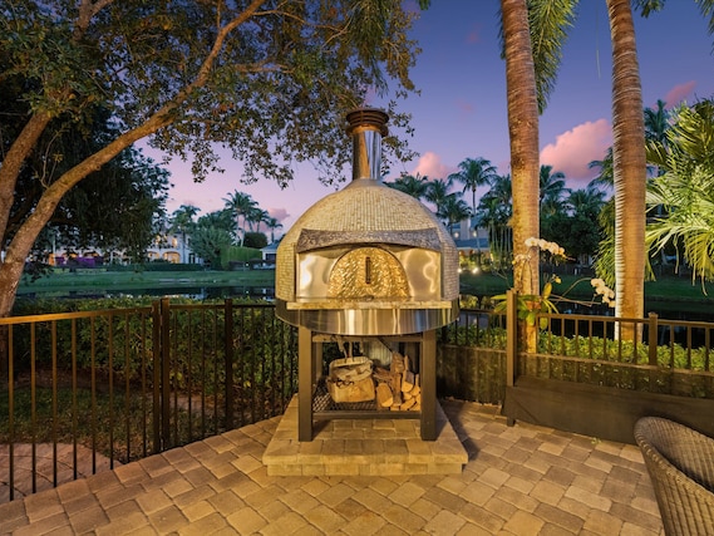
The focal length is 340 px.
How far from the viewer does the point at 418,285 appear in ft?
9.17

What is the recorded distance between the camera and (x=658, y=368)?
10.5 ft

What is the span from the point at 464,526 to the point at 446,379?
216cm

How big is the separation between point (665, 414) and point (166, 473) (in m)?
4.01

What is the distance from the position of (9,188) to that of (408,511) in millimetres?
6700

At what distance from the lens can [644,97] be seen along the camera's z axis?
16.9ft

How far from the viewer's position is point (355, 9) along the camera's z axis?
172 inches

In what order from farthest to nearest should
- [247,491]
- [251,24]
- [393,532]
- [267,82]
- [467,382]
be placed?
[251,24]
[267,82]
[467,382]
[247,491]
[393,532]

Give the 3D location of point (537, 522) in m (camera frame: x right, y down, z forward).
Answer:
(1.11, 1.57, 2.10)

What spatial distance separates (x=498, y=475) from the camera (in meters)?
2.60

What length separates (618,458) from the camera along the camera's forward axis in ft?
9.32

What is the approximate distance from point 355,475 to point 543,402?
75.4 inches

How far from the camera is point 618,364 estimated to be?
331 cm

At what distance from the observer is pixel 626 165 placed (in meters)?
4.98

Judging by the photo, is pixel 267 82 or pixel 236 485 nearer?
pixel 236 485

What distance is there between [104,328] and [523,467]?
5.82m

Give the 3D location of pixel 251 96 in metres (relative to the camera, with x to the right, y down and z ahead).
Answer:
(-1.50, -2.44, 4.75)

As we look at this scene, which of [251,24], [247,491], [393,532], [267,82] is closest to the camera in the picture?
[393,532]

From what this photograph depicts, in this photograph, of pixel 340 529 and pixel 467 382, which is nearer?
pixel 340 529

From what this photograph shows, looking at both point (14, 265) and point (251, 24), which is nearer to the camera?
point (14, 265)

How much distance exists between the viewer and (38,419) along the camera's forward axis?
4.07 meters

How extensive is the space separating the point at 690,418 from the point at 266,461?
3351 mm

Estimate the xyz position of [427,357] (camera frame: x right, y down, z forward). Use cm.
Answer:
(59, 76, 287)
